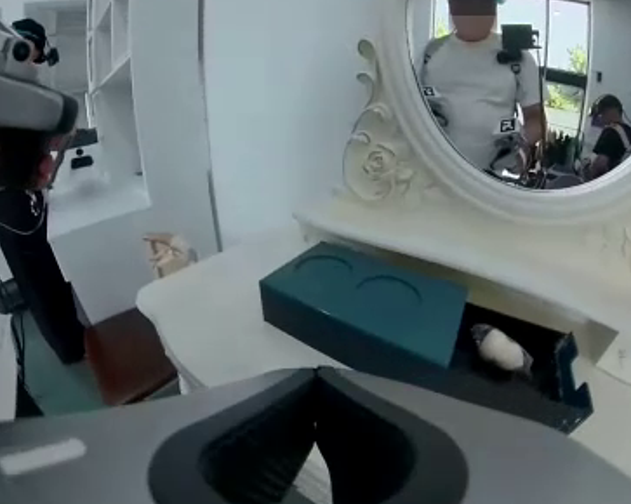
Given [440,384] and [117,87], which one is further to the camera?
[117,87]

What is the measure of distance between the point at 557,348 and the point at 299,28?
0.81m

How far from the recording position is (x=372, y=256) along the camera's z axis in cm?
43.7

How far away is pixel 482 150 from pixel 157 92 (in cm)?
94.9

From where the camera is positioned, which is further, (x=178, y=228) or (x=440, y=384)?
(x=178, y=228)

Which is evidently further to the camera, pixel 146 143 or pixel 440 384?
pixel 146 143

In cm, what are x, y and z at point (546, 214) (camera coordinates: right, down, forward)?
(36.2, -5.8, 32.8)

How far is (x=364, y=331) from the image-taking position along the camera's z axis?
27.2 cm

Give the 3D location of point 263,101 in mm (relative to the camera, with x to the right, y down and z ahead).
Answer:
(-152, -432, 686)

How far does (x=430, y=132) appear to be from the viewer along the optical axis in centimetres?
41.0

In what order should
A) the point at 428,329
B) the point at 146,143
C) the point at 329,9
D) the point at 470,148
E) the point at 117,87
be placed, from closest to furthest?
the point at 428,329, the point at 470,148, the point at 329,9, the point at 146,143, the point at 117,87

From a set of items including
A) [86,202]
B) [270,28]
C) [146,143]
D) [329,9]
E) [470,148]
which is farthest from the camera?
[86,202]

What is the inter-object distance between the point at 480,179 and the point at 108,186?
1.46m

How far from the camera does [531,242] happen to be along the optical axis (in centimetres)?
35.8

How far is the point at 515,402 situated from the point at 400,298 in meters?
0.18

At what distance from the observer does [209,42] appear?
735mm

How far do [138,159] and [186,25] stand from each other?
818mm

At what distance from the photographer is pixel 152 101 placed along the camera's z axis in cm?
71.8

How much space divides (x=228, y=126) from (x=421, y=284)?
0.81 meters

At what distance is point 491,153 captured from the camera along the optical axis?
383mm

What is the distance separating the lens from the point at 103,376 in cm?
62.5

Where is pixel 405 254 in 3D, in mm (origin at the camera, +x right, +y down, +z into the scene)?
(141, 4, 395)

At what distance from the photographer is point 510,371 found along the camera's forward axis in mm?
255
